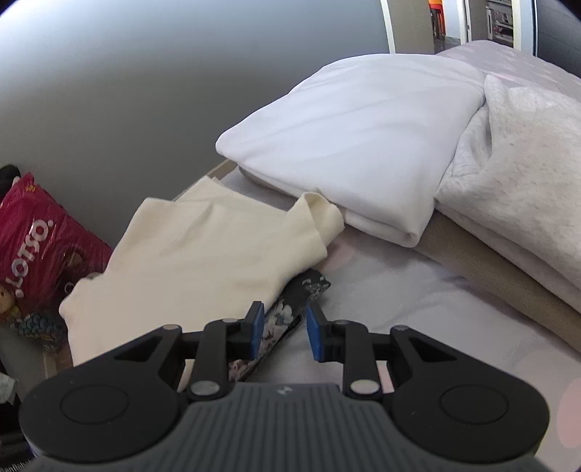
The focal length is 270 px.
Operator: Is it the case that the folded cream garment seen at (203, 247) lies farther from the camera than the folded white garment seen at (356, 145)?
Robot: Yep
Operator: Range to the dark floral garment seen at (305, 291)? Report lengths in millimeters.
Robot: 218 millimeters
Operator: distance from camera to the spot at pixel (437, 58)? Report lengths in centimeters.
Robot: 27.8 centimeters
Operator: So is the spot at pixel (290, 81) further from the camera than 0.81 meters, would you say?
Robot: Yep
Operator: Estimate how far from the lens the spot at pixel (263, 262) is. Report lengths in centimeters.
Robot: 22.2 centimeters
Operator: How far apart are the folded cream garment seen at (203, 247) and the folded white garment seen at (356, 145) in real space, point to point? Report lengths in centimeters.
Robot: 17.1 centimeters
